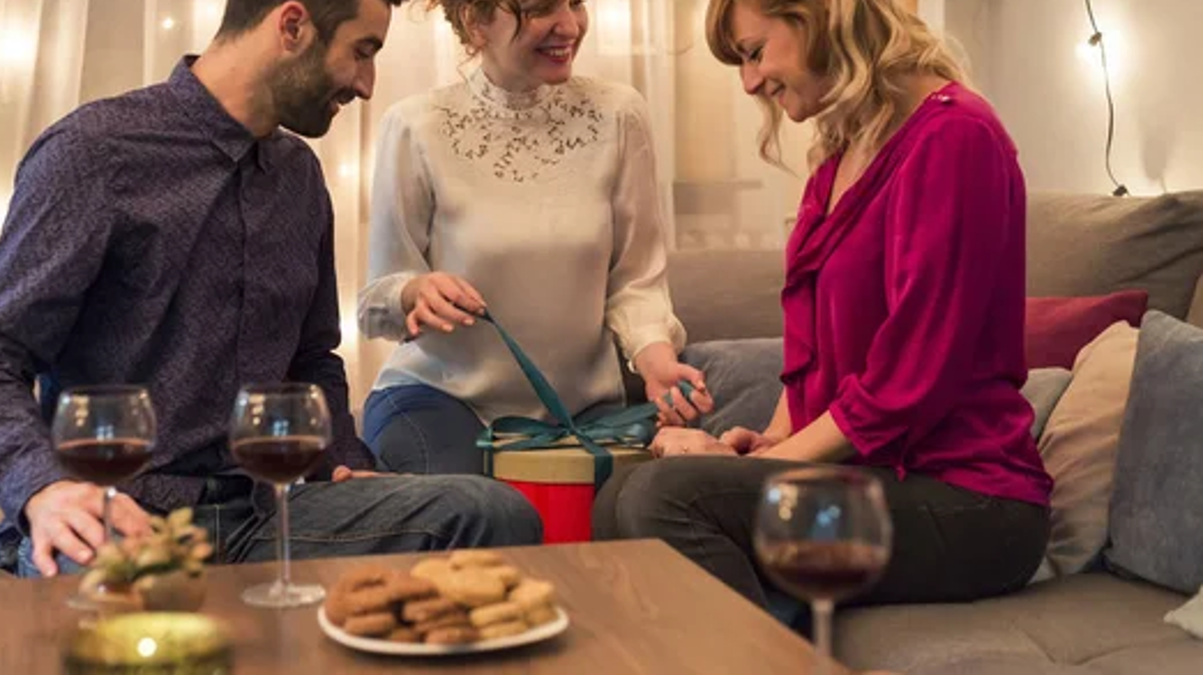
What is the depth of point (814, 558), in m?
1.132
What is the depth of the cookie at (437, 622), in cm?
140.1
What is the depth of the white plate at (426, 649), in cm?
139.7
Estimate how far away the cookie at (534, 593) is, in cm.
143.5
